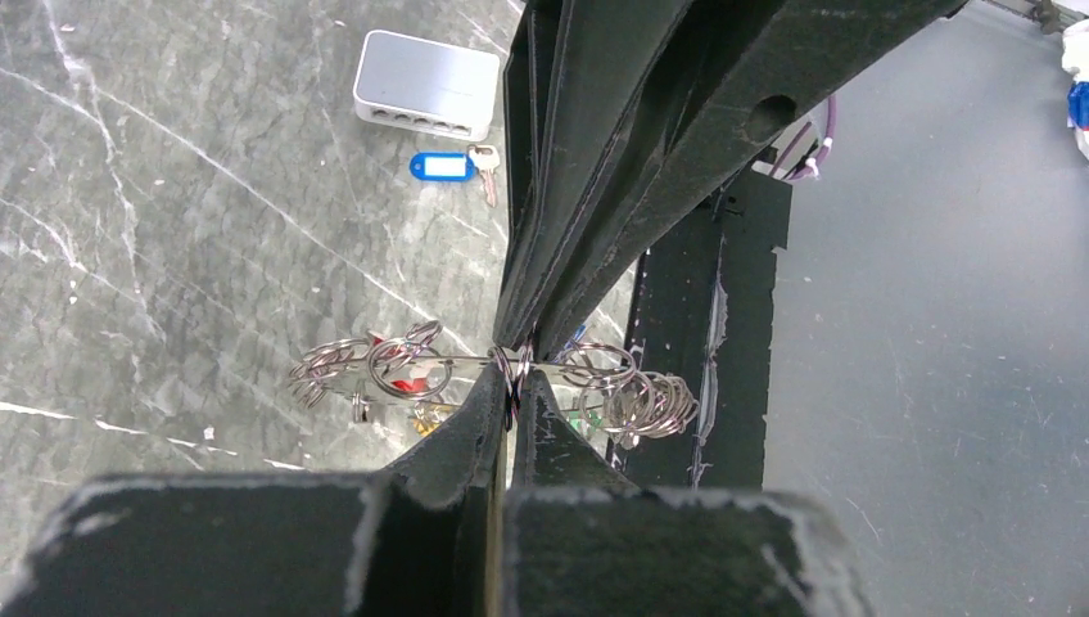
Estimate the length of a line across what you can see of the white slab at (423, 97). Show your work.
True span ≈ 7.3 cm
Endpoints: (417, 130), (435, 42)
Apparent span = √((435 - 417)² + (130 - 42)²) = 90 px
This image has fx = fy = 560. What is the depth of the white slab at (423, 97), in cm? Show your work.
Depth = focal length × true span / apparent span = 560 × 7.3 / 90 = 45.4 cm
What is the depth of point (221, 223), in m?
0.380
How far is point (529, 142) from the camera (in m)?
0.145
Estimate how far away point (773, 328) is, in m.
0.448
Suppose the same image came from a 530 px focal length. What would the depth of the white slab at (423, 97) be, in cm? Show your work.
Depth = focal length × true span / apparent span = 530 × 7.3 / 90 = 43.0 cm
